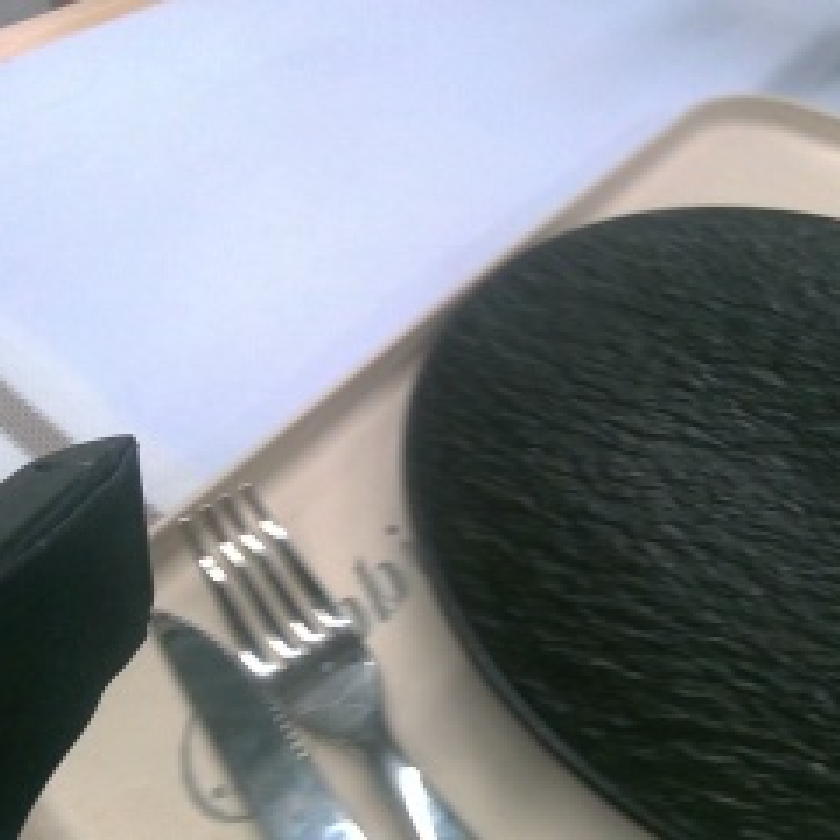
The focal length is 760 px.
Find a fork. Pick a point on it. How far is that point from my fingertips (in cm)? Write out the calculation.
Where the fingertips would meet: at (489, 470), depth ≈ 11.4 cm
Fork: at (302, 649), depth ≈ 18.0 cm
Forward = object depth − fingertip depth = 18.0 − 11.4 = 6.6 cm
Right of the fingertips ≈ -3.9 cm
Down from the fingertips ≈ 4.7 cm
Distance = √(forward² + right² + down²) = √(6.6² + (-3.9)² + 4.7²) = 9.0 cm
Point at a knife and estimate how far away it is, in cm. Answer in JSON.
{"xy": [194, 659], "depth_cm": 17.8}
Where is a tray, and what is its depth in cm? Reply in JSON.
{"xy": [761, 152], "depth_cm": 32.8}
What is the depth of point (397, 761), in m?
0.164
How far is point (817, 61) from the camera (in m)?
0.389
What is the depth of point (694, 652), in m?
0.172
